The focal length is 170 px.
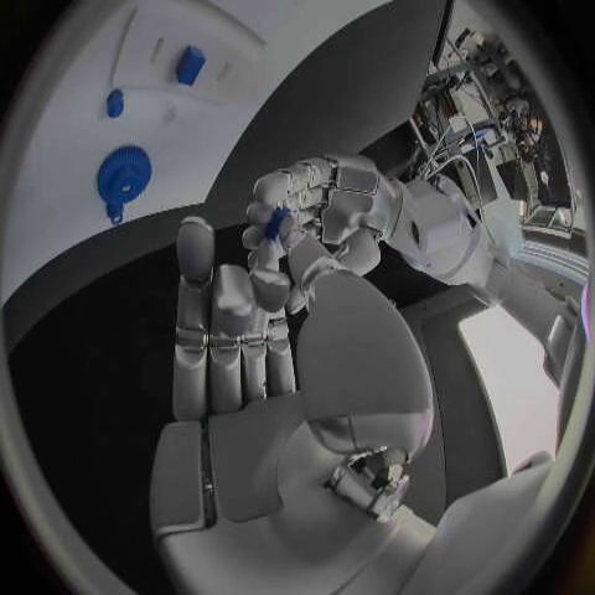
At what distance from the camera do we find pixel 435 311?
226.8 centimetres

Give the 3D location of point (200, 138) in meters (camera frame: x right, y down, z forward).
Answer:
(-0.108, -0.146, 0.141)

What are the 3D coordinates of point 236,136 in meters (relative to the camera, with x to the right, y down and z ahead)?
(-0.078, -0.174, 0.179)

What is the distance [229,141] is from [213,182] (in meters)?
0.078

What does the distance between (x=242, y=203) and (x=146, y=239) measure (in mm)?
237

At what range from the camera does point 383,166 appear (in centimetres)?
95.7

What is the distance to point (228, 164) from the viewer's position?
22.4 centimetres

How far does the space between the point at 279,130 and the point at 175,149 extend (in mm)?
166

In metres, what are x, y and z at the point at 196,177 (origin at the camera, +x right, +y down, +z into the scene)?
(-0.143, -0.140, 0.198)

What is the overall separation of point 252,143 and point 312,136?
5.84 inches

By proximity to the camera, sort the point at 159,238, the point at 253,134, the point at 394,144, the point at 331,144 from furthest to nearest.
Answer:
1. the point at 394,144
2. the point at 331,144
3. the point at 159,238
4. the point at 253,134

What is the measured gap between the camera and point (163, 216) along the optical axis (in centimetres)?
21.2

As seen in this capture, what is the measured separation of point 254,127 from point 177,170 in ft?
0.372

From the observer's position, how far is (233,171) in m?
0.252

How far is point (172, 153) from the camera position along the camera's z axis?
0.430 ft

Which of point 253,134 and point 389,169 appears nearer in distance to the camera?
point 253,134

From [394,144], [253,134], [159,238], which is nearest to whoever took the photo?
[253,134]

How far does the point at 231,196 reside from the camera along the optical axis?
0.324 meters

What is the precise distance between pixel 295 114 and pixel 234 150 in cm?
10.6

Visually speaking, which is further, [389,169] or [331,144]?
[389,169]

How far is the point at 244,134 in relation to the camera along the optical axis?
0.610ft

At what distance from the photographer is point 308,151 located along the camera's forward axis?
336 mm

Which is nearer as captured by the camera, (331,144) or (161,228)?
(161,228)
